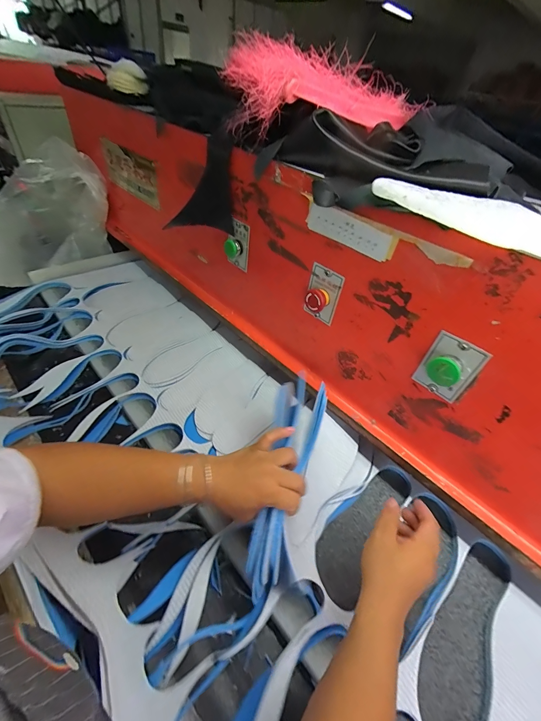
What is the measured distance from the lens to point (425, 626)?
0.39 meters

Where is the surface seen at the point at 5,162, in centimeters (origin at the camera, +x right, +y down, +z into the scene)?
(-98.1, -73.3, 112.4)

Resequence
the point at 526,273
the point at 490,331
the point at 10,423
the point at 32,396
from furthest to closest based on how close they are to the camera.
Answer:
the point at 32,396, the point at 10,423, the point at 490,331, the point at 526,273

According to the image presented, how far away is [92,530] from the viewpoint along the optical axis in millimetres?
436

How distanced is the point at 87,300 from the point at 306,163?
605 mm

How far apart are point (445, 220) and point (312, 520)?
1.467 feet

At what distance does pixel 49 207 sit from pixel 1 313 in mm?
442

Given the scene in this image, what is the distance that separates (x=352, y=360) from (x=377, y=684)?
1.242 feet

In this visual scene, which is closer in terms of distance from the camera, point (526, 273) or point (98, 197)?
point (526, 273)

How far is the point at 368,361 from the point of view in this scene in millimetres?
490

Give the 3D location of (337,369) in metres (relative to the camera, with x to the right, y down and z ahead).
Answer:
(0.120, 0.016, 0.547)

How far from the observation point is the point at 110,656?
31.9 cm

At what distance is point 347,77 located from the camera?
0.49 metres

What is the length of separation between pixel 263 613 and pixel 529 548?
1.194 ft

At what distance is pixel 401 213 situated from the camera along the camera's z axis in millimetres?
357

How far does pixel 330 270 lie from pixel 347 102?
0.27 m

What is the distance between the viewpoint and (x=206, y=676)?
36.1 cm

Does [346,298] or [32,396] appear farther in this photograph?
[32,396]

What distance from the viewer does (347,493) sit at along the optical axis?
51.2cm

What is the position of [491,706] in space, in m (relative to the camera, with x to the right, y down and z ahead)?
(0.257, 0.402, 0.352)

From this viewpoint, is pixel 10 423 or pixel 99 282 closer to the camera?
pixel 10 423

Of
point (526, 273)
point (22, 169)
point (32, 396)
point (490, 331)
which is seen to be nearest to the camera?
point (526, 273)

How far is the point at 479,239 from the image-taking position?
31.1 cm
